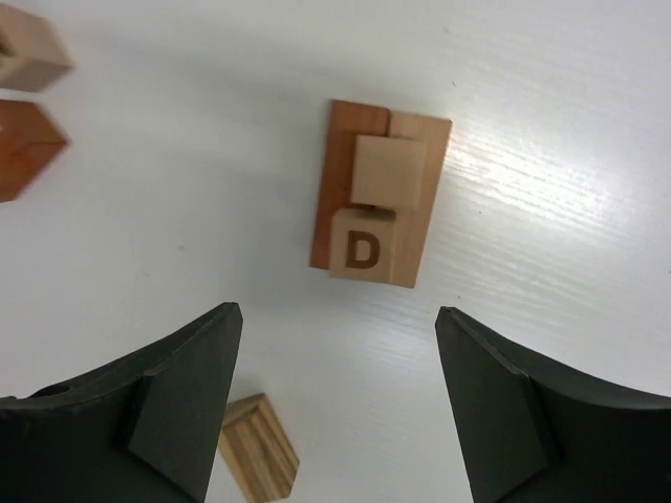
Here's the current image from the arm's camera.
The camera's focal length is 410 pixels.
Which vertical direction in the image is the striped tan bar from the wood block tower? Answer up or down. -> down
Looking at the gripper camera image, is the wood block tower narrower than 3 inches? Yes or no? -> yes
Given that the wood block tower won't move, must the striped tan bar go left or right to reach it? -> right
